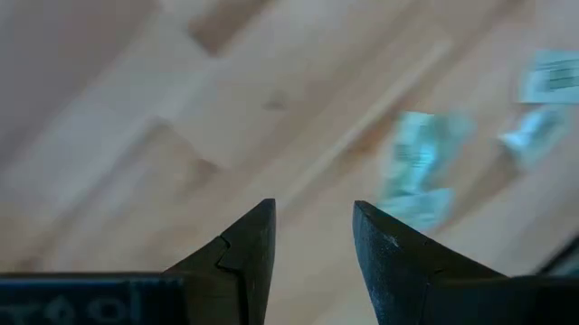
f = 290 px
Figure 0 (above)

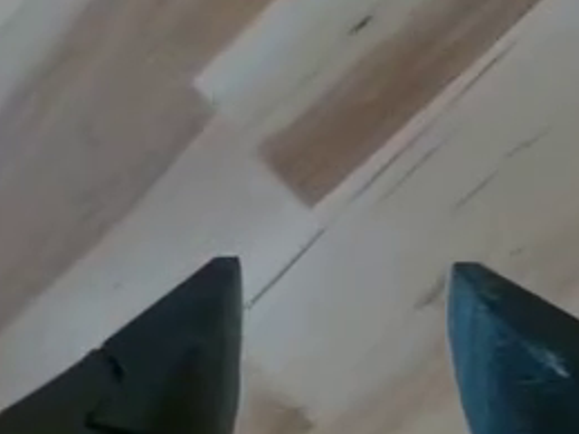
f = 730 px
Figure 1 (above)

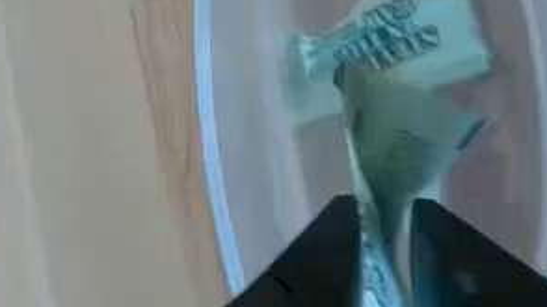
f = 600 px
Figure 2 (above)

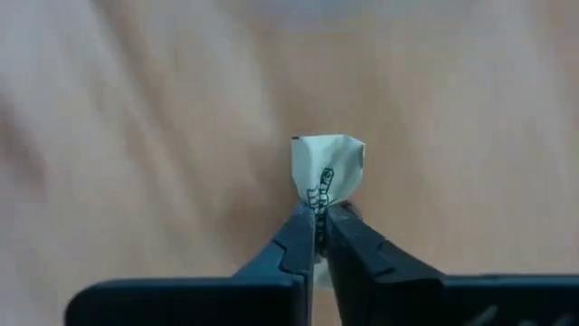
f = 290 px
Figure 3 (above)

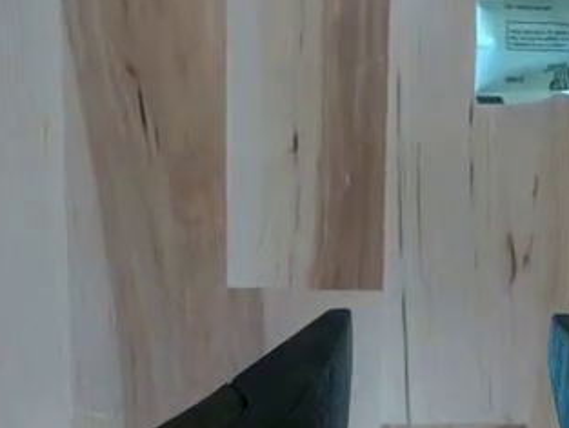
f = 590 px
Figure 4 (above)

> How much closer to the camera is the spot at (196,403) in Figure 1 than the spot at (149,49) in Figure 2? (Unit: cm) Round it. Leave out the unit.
13
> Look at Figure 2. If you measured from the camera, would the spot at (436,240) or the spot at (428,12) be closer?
spot at (436,240)
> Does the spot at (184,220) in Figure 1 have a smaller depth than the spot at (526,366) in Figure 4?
No
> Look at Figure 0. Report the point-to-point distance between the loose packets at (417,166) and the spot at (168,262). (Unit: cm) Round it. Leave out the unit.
17
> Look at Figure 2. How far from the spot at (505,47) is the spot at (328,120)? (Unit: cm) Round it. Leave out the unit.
6
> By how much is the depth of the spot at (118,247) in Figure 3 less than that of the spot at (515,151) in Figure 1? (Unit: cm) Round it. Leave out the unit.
6
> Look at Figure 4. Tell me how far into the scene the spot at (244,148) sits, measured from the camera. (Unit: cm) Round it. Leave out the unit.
17
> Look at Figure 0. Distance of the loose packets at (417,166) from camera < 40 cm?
Yes
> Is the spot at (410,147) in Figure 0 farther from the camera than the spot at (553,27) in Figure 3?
Yes
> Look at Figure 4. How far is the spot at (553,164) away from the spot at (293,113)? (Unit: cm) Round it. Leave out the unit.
7
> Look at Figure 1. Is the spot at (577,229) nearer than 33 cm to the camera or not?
Yes
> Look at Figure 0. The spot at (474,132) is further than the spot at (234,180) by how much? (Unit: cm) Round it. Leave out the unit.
3
